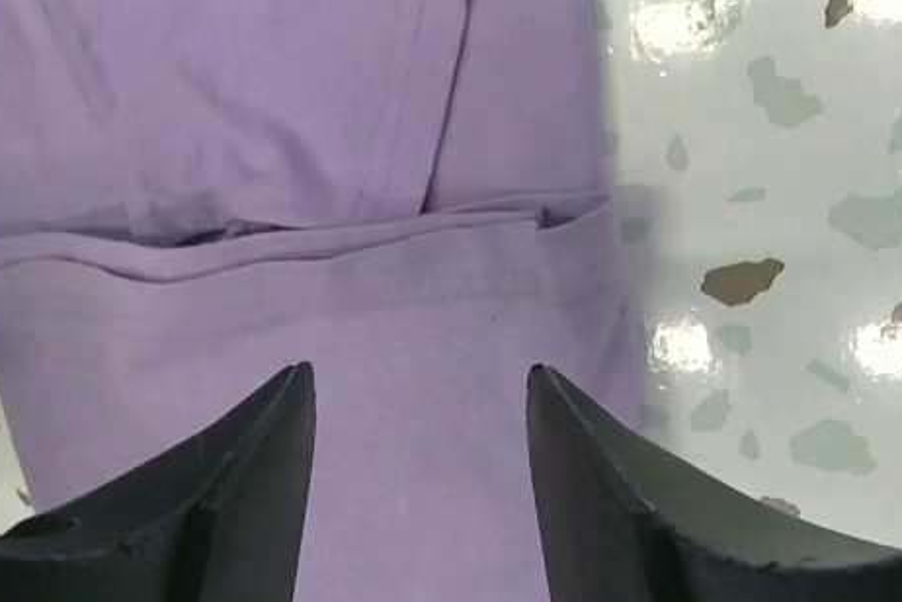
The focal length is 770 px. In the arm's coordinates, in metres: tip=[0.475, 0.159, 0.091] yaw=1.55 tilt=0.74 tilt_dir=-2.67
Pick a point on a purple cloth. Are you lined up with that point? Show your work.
Purple cloth: at (182, 24)
Spot straight below the gripper: (528, 297)
Error right in the image ~ -0.110 m
Error up in the image ~ 0.078 m
Image right, in the arm's axes = (cos(yaw), sin(yaw)) = (cos(1.55), sin(1.55)) = (0.021, 1.000)
Image up, in the arm's axes = (-sin(yaw), cos(yaw)) = (-1.000, 0.021)
Move = error right * image right + error up * image up = -0.110 * (0.021, 1.000) + 0.078 * (-1.000, 0.021) = (-0.080, -0.108) m
New position = tip + move = (0.475, 0.159) + (-0.080, -0.108) = (0.395, 0.051) m
Length of the move = sqrt((-0.080)**2 + (-0.108)**2) = 0.134 m
Lined up (within 0.02 m)? 0.134 >= 0.02, so no
